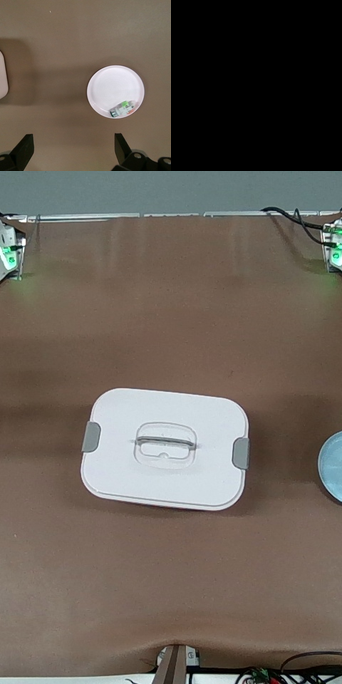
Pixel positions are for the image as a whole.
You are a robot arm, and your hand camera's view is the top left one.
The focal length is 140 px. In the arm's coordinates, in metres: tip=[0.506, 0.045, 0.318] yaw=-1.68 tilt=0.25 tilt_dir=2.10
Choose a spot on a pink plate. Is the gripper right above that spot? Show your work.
Pink plate: at (110, 85)
Where the gripper would land: (97, 79)
Offset right in the image ≈ 0.046 m
Offset up in the image ≈ -0.021 m
Image right, in the arm's axes = (cos(yaw), sin(yaw)) = (cos(-1.68), sin(-1.68)) = (-0.109, -0.994)
Image up, in the arm's axes = (-sin(yaw), cos(yaw)) = (0.994, -0.109)
Move = offset right * image right + offset up * image up = 0.046 * (-0.109, -0.994) + (-0.021) * (0.994, -0.109) = (-0.026, -0.043) m
Target = tip + move = (0.506, 0.045) + (-0.026, -0.043) = (0.480, 0.002) m
Distance to move = sqrt((-0.026)^2 + (-0.043)^2) = 0.050 m
Lined up (within 0.02 m)? 0.050 >= 0.02, so no
